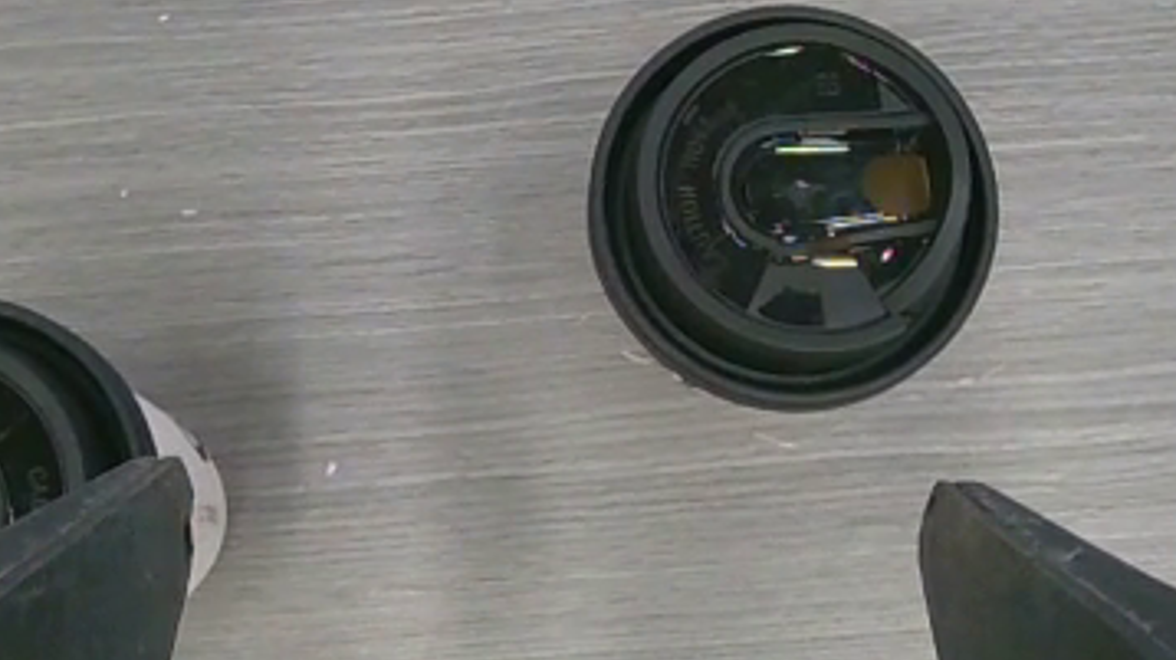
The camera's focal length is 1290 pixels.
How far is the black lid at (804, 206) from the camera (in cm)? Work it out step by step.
Physical size: about 8.6 cm
Endpoints: (592, 206), (993, 206)
Apparent size = 993 - 592 = 401 px
Distance = focal length * physical size / apparent size = 1290 * 8.6 / 401 = 27.7 cm
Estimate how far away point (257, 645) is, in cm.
37.4
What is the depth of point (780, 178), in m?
0.269
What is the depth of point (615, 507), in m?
0.378
